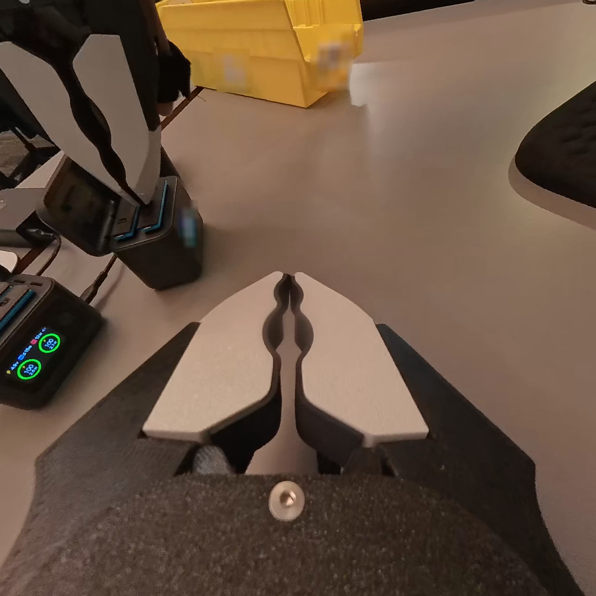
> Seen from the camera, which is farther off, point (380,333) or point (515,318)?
It's point (515,318).
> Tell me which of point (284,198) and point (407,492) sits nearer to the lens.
Point (407,492) is closer.
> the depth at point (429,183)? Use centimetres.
It's about 24.2 cm away.
